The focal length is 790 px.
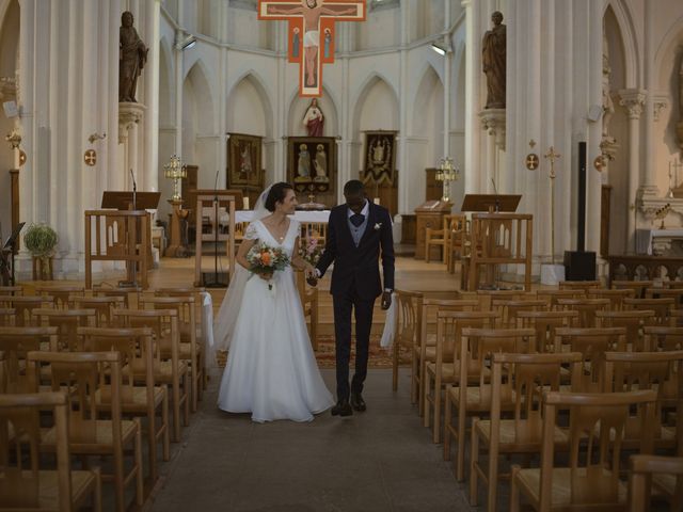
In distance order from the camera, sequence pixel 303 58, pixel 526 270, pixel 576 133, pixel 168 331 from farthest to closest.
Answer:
1. pixel 303 58
2. pixel 576 133
3. pixel 526 270
4. pixel 168 331

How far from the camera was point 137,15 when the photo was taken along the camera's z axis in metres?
15.7

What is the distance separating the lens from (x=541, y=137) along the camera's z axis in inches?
491

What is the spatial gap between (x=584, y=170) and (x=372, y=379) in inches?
245

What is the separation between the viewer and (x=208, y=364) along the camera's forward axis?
21.5 ft

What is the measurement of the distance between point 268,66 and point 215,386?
18.9 meters

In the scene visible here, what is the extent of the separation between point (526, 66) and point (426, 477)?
9691 millimetres

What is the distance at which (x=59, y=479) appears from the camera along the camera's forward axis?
2527 mm

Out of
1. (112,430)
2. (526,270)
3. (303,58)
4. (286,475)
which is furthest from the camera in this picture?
(303,58)

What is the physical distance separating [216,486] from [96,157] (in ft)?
30.6

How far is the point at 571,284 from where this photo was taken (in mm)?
7250

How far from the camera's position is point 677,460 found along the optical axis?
81.4 inches

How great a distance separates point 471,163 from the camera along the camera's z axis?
17.2 meters

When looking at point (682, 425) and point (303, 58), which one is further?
point (303, 58)

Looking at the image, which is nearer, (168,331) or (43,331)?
(43,331)

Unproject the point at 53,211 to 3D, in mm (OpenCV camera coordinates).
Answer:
(-4361, -672, 12016)

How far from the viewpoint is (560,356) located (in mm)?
3262

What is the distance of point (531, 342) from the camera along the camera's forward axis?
4.38 m

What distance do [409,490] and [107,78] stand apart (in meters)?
10.3

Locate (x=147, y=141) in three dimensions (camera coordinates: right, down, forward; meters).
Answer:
(-4.02, -2.38, 16.44)

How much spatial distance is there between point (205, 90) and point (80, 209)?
37.9 feet

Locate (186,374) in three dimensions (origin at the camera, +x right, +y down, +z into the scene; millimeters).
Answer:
(-1027, 787, 5242)

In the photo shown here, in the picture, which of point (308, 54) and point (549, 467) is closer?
point (549, 467)
